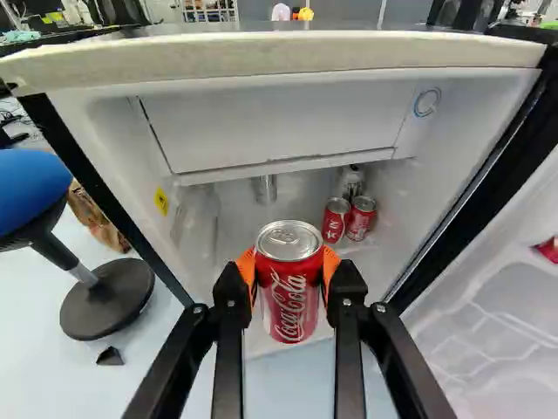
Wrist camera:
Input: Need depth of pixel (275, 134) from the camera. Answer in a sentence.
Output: From where the picture was taken, pixel (275, 134) is about 27.0 cm away.
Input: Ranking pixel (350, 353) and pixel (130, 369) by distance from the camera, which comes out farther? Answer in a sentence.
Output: Between pixel (350, 353) and pixel (130, 369), the more distant from the lens is pixel (130, 369).
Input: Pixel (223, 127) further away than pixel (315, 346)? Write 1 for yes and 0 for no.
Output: 0
